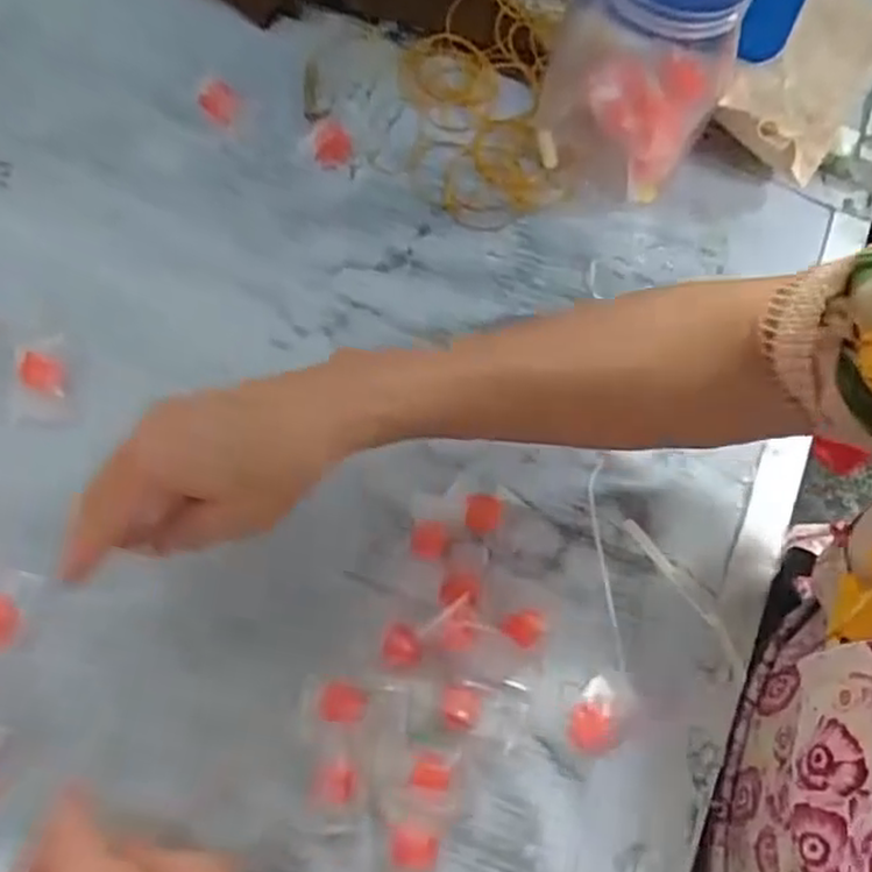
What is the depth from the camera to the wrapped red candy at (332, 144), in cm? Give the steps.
Edge pixels: (331, 118), (331, 169)
True span parallel to the image plane ≈ 3.1 cm
Span in the image = 169 - 118 = 51 px
Focal length ≈ 810 px
Depth = focal length * true span / span in the image = 810 * 3.1 / 51 = 49.2 cm
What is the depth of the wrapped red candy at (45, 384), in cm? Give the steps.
Edge pixels: (43, 337), (43, 423)
True span parallel to the image plane ≈ 4.8 cm
Span in the image = 423 - 337 = 86 px
Depth = focal length * true span / span in the image = 810 * 4.8 / 86 = 45.2 cm
